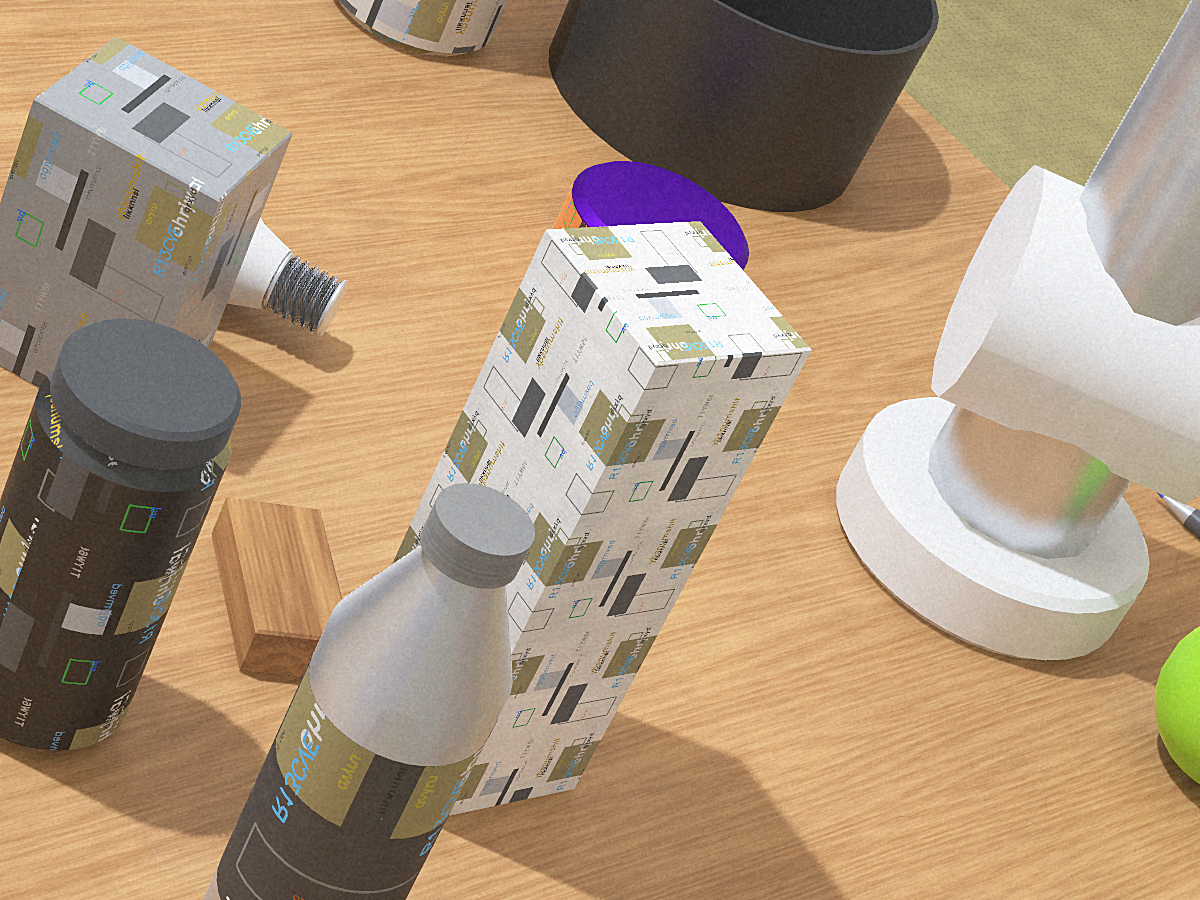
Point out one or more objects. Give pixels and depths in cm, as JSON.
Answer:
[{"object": "bottle", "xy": [386, 716], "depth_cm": 82.4}, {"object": "jar", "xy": [104, 522], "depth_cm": 86.8}]

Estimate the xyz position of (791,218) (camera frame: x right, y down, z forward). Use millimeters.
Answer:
(93, -112, 1393)

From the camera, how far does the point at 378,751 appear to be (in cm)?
83.2

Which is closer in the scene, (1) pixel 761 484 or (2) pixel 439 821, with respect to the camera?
(2) pixel 439 821

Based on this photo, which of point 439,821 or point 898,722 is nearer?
point 439,821

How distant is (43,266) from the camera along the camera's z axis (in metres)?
1.05

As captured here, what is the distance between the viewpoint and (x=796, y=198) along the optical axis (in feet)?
4.57

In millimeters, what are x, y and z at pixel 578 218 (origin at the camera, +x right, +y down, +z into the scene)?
(-9, -101, 1259)

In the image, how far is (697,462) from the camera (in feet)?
2.99

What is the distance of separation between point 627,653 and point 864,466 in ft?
0.82

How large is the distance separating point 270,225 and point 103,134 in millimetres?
207

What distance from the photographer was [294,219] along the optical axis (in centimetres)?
122.6

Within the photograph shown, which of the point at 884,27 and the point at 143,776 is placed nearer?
the point at 143,776

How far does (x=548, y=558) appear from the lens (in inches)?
35.86

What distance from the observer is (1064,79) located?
3.82 metres

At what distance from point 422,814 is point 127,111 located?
1.022ft

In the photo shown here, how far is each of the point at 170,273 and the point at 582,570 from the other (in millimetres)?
211

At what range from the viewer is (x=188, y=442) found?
33.78 inches
